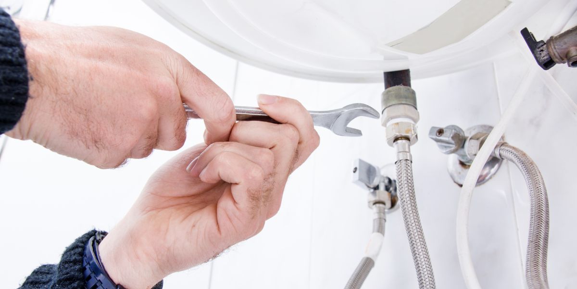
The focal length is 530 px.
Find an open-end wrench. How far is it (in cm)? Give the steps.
Location: (319, 117)
Opposite edges: (186, 112), (377, 117)
Apparent span = √((377 - 186)² + (117 - 112)²) = 191 px
Physical span ≈ 13.2 cm
Distance from the camera = focal length · physical span / apparent span = 530 · 13.2 / 191 = 36.6 cm
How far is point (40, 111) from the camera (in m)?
0.28
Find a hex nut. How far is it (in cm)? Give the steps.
Location: (399, 113)
Opposite edges: (381, 115), (418, 111)
Apparent span = √((418 - 381)² + (115 - 111)²) = 37 px
Physical span ≈ 2.8 cm
Distance from the camera = focal length · physical span / apparent span = 530 · 2.8 / 37 = 40.1 cm
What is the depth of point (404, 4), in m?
0.30
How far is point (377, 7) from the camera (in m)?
0.30
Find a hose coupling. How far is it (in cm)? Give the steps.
Location: (400, 113)
Opposite edges: (397, 85), (401, 137)
Apparent span = √((401 - 397)² + (137 - 85)²) = 52 px
Physical span ≈ 3.8 cm
Distance from the camera = focal length · physical span / apparent span = 530 · 3.8 / 52 = 38.7 cm
